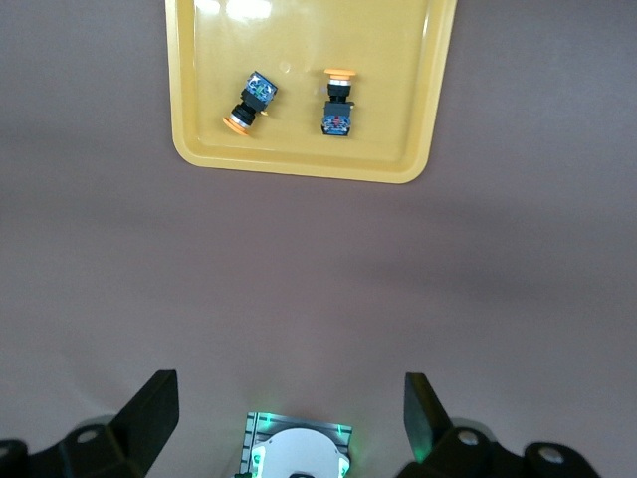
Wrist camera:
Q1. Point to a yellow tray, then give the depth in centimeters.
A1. (308, 40), 48.0 centimeters

